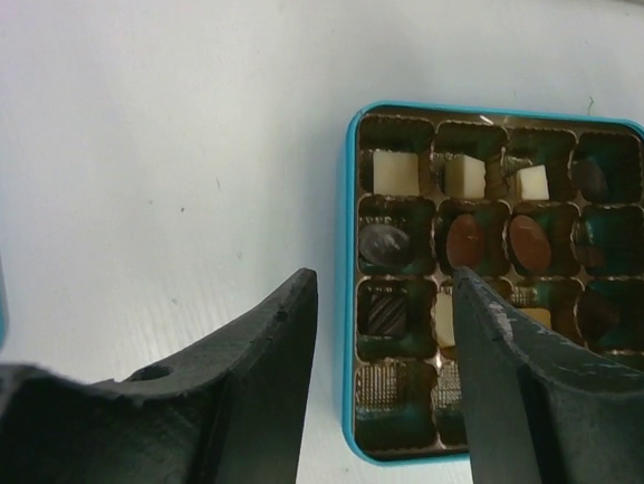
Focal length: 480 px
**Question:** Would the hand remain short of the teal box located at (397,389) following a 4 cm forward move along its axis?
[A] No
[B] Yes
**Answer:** [A]

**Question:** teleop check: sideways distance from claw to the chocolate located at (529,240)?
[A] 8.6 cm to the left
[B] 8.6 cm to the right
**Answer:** [B]

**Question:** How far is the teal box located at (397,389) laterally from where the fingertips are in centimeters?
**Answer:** 0.6 cm to the right

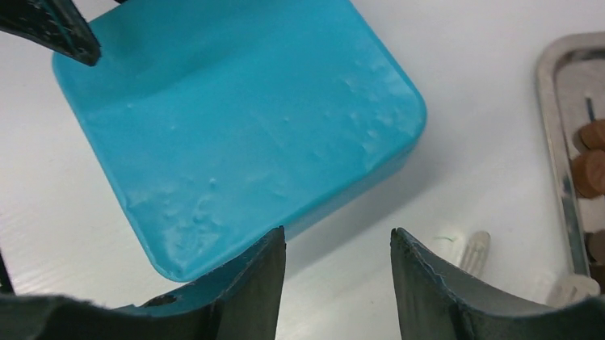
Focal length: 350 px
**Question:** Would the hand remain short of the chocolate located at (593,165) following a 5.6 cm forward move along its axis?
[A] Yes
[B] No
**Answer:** [A]

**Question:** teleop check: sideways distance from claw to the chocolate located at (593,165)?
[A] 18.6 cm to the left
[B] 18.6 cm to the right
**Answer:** [B]

